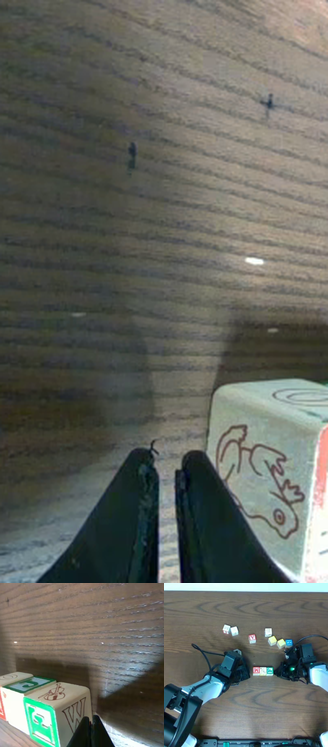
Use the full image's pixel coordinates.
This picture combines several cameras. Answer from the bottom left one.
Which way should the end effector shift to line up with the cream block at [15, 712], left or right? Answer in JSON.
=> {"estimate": "left"}
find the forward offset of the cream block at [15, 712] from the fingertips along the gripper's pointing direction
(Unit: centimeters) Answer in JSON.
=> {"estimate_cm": 0.9}
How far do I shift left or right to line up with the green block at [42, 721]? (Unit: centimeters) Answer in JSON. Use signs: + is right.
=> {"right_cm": -2.4}
